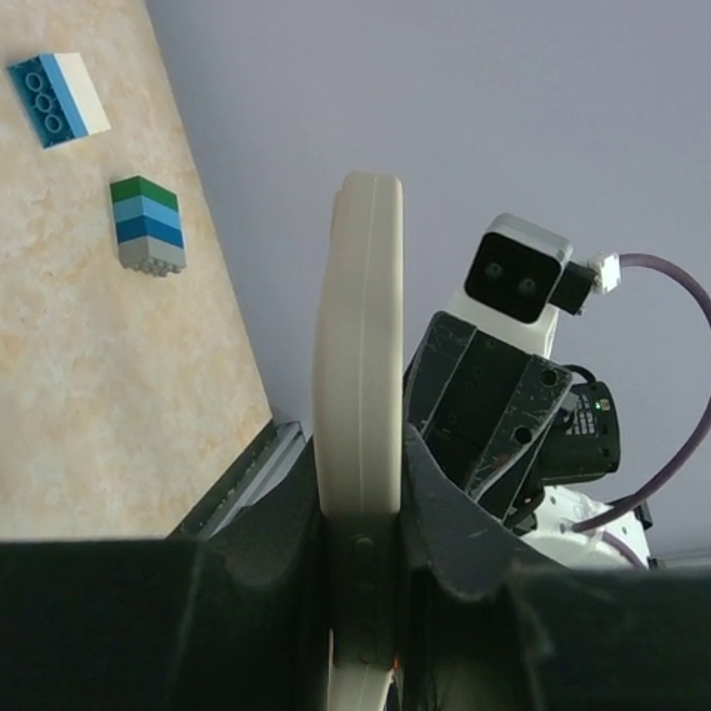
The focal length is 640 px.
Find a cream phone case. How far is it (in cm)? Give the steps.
Pixel: (357, 296)
Edge pixels: (313, 440), (400, 442)
Size in pixels = sqrt((400 - 313)^2 + (442 - 440)^2) = 87 px
Physical size ≈ 1.3 cm
Distance from the camera = focal length * physical size / size in pixels = 640 * 1.3 / 87 = 9.6 cm
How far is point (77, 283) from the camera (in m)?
0.52
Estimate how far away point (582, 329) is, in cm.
79.8
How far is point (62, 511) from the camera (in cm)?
45.8
